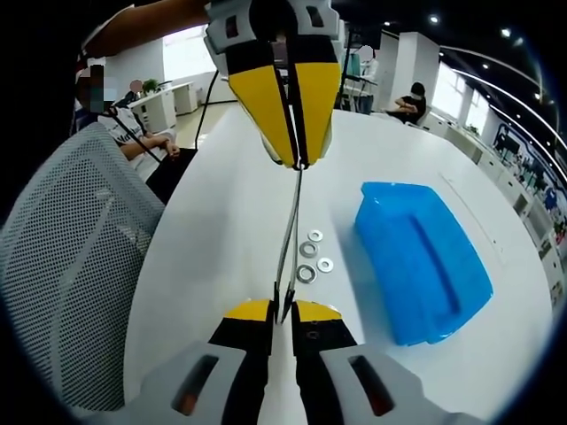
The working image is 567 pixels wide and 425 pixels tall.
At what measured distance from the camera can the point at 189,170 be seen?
0.923 ft

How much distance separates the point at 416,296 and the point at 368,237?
0.291 ft

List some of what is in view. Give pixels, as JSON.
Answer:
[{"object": "tweezers", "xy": [291, 230]}]

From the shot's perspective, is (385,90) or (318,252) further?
(385,90)

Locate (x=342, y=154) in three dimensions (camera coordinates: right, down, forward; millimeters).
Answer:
(113, -123, 347)

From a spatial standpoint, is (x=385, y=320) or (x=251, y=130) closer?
(x=385, y=320)

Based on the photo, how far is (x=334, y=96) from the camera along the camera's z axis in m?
0.07

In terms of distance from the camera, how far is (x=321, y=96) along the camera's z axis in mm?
65

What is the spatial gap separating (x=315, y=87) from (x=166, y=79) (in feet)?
17.14

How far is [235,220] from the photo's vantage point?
8.20 inches

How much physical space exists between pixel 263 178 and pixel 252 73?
8.22 inches

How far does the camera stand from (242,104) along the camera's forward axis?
0.216 feet

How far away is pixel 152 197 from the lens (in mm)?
205

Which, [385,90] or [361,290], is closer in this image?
[361,290]

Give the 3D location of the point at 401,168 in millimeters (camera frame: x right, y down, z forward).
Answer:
(248, -102, 337)

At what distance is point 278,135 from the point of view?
0.229 feet

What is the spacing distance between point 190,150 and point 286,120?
2.917ft

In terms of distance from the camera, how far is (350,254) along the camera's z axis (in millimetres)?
184
